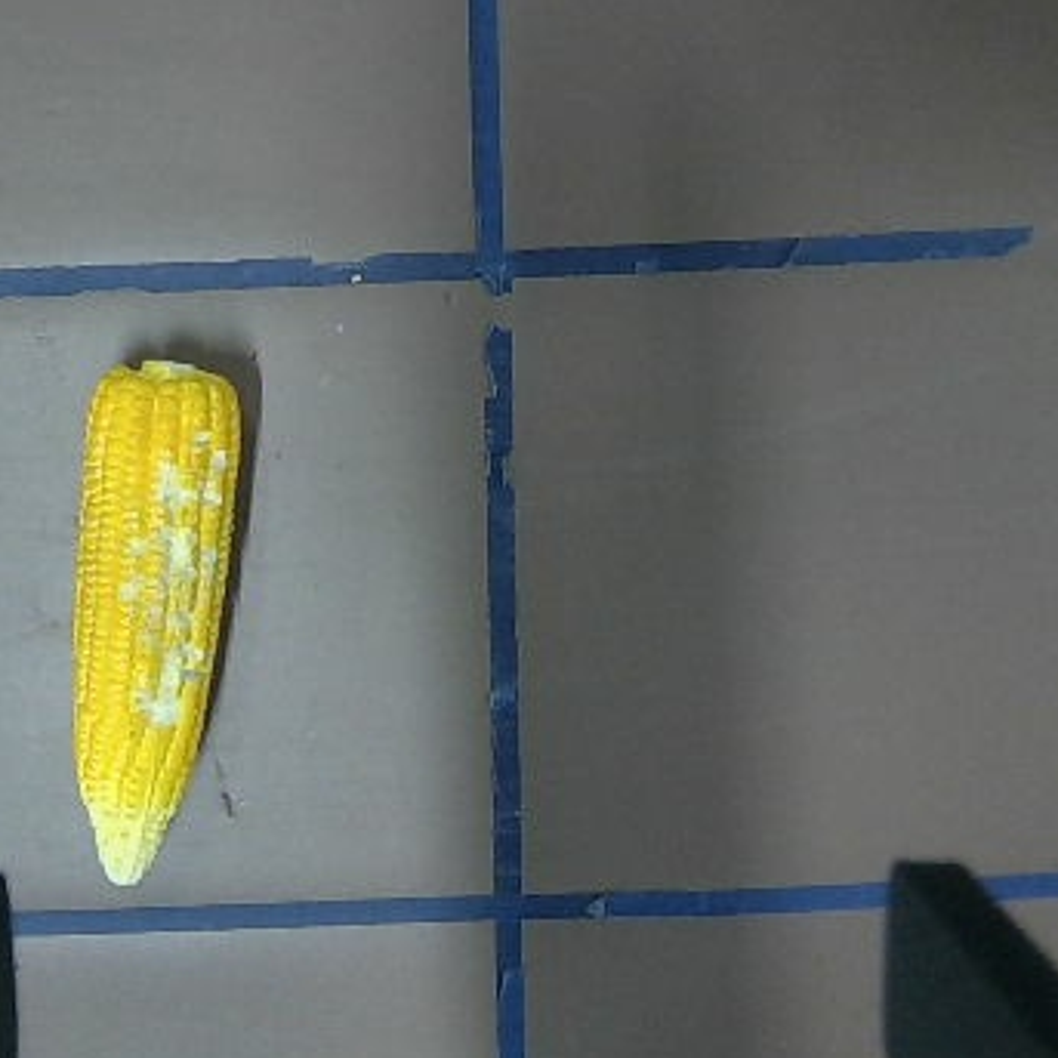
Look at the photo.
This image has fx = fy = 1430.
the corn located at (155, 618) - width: 5.0 centimetres
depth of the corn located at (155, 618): 47.3 centimetres
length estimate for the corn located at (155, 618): 18.6 centimetres
